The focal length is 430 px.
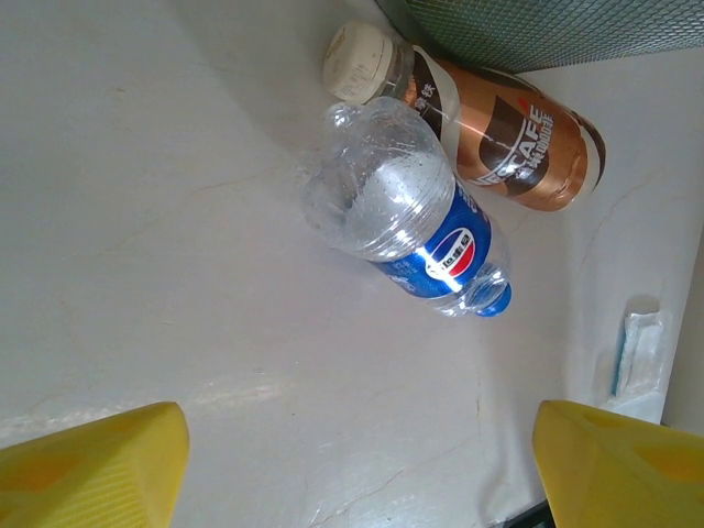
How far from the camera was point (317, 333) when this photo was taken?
0.222m

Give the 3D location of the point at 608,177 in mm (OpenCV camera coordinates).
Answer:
(229, -77, 383)

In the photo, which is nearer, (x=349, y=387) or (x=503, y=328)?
(x=349, y=387)

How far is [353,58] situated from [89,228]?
0.121 meters

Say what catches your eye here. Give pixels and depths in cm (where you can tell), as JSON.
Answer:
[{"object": "brown-labelled bottle", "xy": [501, 132], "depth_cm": 20.5}, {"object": "clear bottle", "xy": [413, 220]}, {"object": "bin wall", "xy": [550, 26], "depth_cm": 17.9}]

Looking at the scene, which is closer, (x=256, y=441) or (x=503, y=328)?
(x=256, y=441)

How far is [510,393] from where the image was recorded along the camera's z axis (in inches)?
13.54

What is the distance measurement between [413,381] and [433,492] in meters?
0.096

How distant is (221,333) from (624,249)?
0.406m

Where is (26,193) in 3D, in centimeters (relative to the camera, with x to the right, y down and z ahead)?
(-10.8, -2.3, 14.2)

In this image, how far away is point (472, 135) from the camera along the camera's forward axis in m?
0.204

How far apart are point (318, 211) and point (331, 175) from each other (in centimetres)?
1.5

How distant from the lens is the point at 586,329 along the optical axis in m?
0.406

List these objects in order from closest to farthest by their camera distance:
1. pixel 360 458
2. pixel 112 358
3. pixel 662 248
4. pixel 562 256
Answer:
pixel 112 358 < pixel 360 458 < pixel 562 256 < pixel 662 248

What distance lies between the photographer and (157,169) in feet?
0.540

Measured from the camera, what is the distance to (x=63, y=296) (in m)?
0.153

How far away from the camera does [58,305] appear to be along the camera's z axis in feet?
0.501

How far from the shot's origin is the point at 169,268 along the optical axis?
17.3 centimetres
